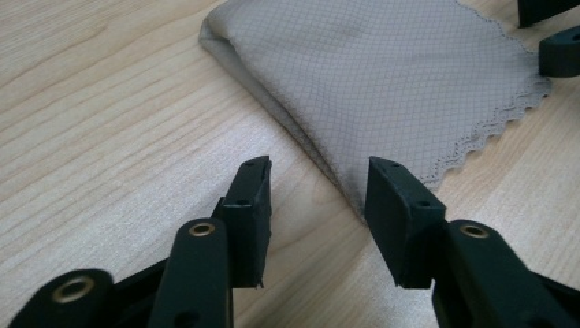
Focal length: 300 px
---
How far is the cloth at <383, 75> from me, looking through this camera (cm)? 12.7
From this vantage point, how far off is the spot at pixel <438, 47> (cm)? 14.3
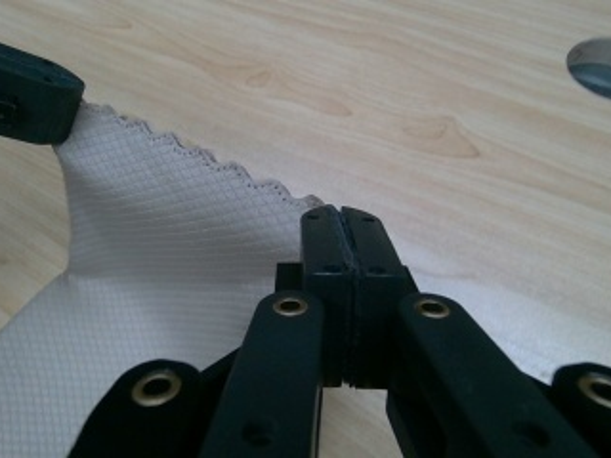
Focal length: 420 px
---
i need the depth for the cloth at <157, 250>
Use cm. 14.3
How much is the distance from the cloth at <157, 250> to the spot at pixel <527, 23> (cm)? 24.4
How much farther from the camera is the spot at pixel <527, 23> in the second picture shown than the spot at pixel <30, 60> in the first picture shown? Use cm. 11.1
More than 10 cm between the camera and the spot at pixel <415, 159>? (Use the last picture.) yep
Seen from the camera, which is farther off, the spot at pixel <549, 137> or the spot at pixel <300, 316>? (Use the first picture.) spot at pixel <549, 137>
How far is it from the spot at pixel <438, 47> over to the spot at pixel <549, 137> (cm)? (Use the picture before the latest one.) 6.4
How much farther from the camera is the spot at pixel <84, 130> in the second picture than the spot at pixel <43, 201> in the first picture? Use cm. 2.4
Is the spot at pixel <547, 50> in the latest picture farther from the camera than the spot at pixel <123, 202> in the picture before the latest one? yep
